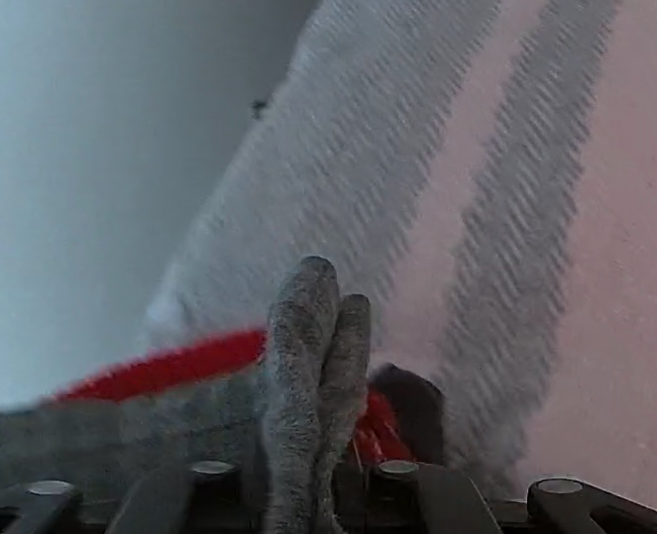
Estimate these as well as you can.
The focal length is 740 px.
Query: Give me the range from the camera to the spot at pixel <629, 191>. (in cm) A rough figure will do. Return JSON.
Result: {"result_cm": 34}
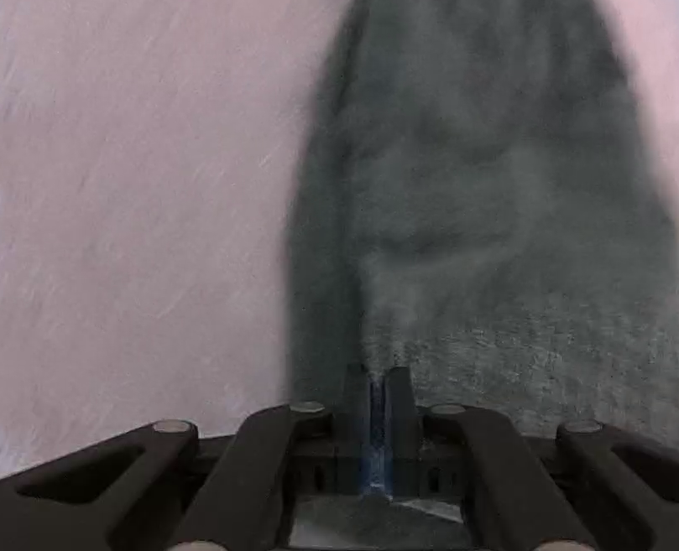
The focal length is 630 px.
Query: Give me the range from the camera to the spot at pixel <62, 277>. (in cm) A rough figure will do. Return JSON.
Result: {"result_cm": 18}
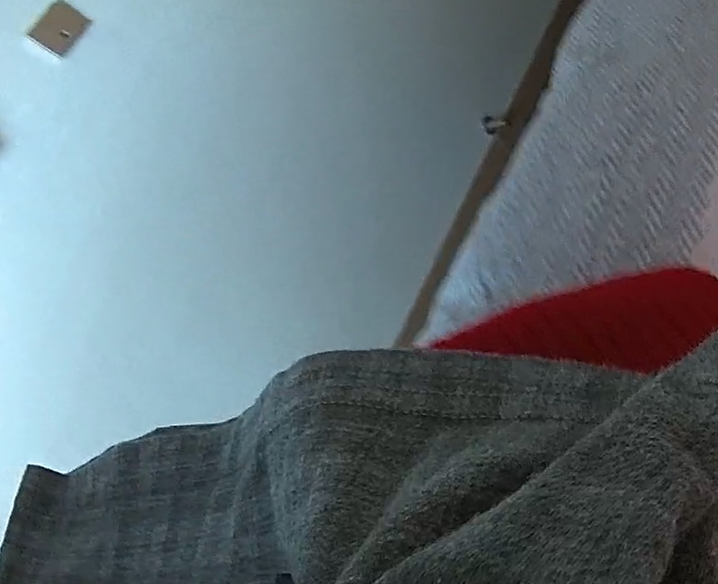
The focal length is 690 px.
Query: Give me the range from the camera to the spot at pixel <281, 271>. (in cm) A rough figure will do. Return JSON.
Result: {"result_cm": 133}
